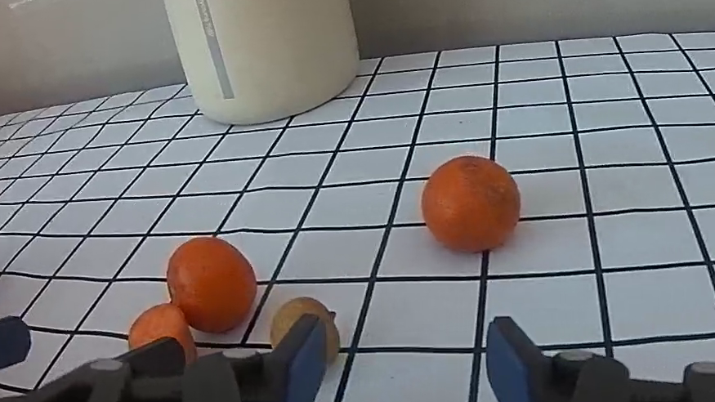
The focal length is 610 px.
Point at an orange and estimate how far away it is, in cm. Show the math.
Pixel: (471, 195)
Edge pixels: (421, 204), (520, 204)
Size in pixels = 520 - 421 = 99 px
True size ≈ 4.1 cm
Distance = focal length · true size / size in pixels = 610 · 4.1 / 99 = 25.3 cm
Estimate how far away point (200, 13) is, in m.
0.372
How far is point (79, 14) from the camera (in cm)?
55.0
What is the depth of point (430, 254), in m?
0.264
